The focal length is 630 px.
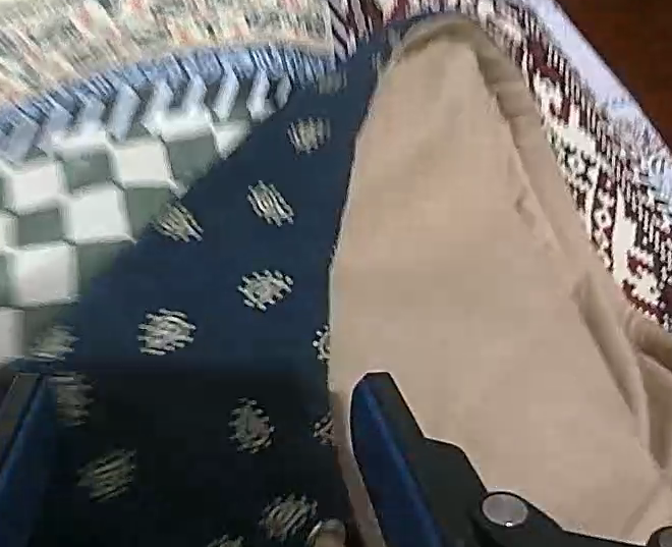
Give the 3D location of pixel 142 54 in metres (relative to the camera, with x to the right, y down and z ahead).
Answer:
(-0.051, -0.059, 0.156)

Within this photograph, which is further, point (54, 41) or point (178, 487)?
point (54, 41)

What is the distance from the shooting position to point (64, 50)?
152mm

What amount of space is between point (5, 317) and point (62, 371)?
0.019 m

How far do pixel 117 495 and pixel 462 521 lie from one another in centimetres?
7.0

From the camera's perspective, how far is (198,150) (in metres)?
0.149

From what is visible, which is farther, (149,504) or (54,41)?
(54,41)

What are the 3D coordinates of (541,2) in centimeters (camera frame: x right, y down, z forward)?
(13.4, -16.2, 34.9)

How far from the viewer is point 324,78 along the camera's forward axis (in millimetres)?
169

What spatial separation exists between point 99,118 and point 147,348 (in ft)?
0.204

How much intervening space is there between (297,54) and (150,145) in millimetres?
52

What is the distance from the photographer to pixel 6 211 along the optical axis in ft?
0.432

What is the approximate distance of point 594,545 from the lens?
7.8 cm

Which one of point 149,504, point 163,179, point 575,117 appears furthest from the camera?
point 575,117

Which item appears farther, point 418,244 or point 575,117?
point 575,117

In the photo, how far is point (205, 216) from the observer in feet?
0.468

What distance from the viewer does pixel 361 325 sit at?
15.1 centimetres

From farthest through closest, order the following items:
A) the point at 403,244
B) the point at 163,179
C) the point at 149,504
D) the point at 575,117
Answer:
the point at 575,117 → the point at 403,244 → the point at 163,179 → the point at 149,504

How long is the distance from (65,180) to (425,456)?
0.103 m

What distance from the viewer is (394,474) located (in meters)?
0.094

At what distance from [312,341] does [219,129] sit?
58mm

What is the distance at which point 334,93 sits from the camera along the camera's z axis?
0.169 m

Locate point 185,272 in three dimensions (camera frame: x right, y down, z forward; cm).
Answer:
(-3.3, 0.0, 13.6)
